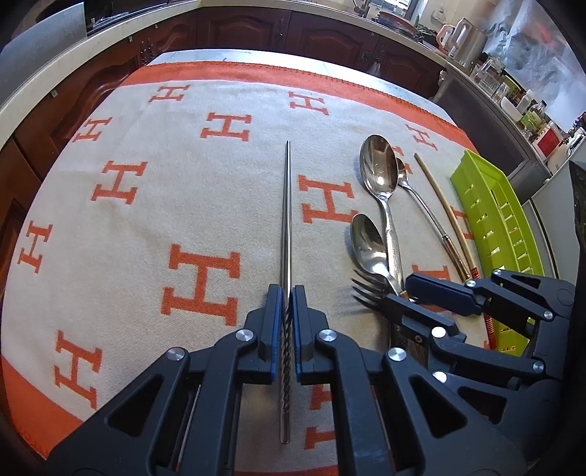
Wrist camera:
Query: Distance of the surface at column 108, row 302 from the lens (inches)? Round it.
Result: It's roughly 4 in from the lens.
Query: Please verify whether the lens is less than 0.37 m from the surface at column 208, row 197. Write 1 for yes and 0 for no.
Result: 1
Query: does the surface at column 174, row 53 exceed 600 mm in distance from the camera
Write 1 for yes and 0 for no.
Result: 0
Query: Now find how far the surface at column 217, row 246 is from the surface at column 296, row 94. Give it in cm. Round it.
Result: My estimate is 22 cm.
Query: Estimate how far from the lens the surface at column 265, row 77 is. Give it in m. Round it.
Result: Approximately 0.26 m.
